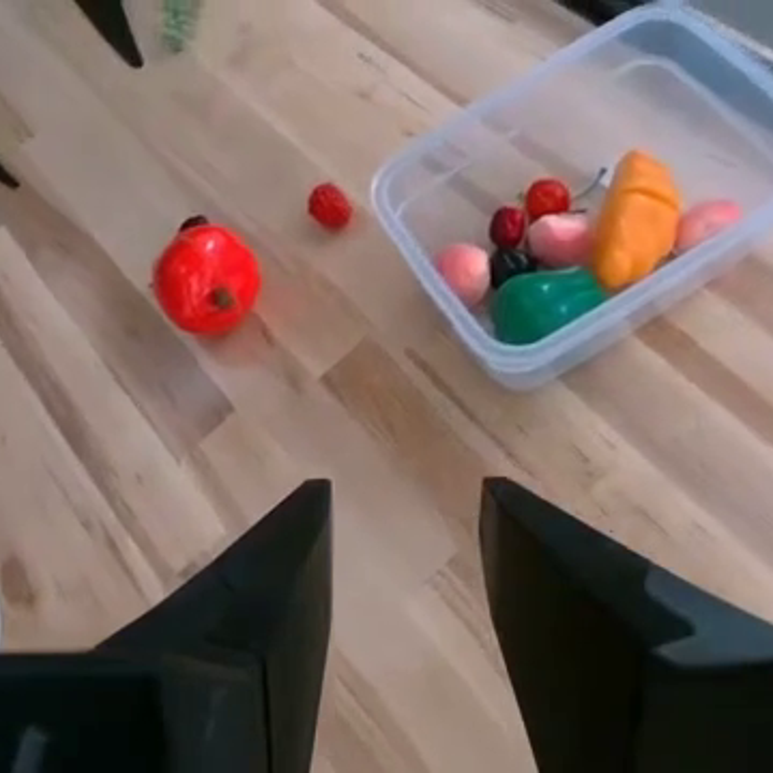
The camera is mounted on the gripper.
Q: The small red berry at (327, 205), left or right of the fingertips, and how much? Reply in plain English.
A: Something like 24 mm left.
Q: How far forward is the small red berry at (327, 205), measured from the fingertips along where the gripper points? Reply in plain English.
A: 321 mm or so.
